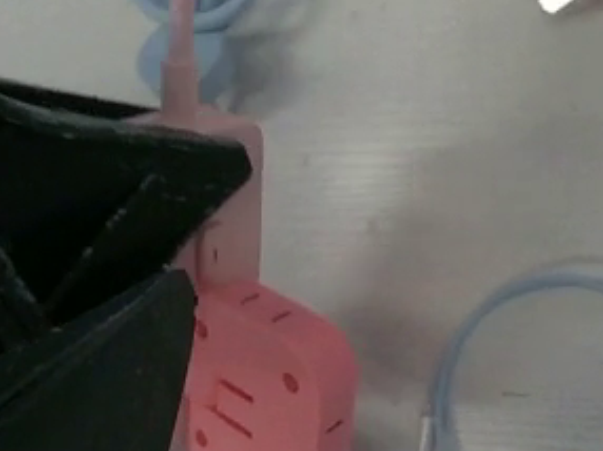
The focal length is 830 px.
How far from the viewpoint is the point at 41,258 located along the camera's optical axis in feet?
0.650

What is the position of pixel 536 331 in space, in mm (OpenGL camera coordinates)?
(81, -37, -278)

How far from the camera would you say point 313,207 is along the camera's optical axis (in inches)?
13.00

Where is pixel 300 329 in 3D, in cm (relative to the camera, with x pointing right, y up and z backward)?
(0.0, -2.9, -23.5)

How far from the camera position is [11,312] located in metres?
0.181

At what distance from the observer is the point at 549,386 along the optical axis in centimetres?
27.5

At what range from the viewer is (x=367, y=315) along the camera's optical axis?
315 mm

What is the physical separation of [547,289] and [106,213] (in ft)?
0.486

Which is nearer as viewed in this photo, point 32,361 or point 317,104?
point 32,361

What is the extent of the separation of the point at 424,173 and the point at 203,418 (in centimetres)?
11.5

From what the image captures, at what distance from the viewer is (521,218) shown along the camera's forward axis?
281 millimetres

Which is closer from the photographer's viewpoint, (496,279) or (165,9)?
(496,279)

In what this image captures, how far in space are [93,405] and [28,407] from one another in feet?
0.058

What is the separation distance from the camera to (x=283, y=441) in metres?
0.239

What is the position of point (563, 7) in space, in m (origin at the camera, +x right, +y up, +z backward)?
(0.090, 0.075, -0.273)

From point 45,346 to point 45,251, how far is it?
3.55 inches

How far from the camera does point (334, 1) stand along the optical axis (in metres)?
0.326

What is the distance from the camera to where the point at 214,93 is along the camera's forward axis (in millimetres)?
327

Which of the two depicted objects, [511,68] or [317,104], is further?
[317,104]

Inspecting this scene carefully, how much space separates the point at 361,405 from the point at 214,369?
0.280ft

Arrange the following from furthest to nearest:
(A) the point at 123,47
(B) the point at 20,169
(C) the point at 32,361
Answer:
1. (A) the point at 123,47
2. (B) the point at 20,169
3. (C) the point at 32,361

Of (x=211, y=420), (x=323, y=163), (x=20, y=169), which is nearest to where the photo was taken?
(x=20, y=169)

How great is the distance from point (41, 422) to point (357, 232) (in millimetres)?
227
